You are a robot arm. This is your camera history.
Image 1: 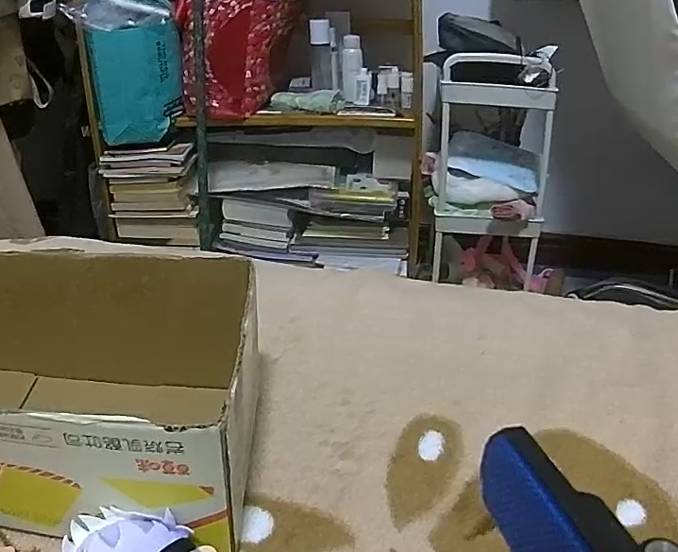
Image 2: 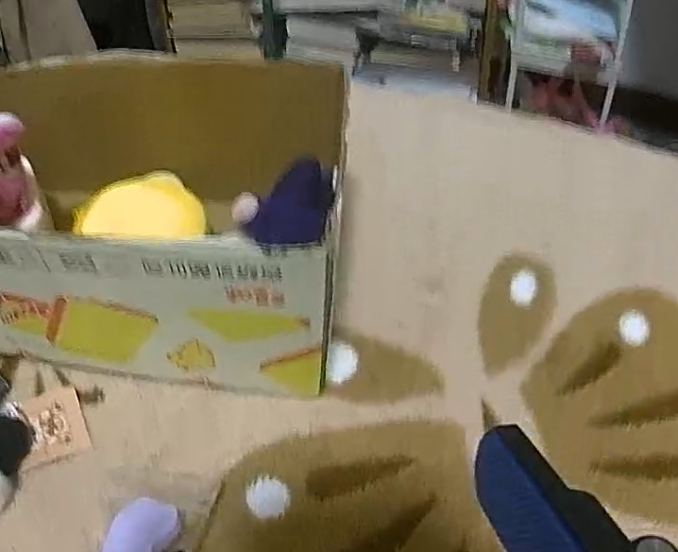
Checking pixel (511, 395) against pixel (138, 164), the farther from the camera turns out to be pixel (138, 164).
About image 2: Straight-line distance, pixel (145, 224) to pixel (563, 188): 305 mm.
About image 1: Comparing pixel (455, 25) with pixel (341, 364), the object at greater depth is pixel (455, 25).
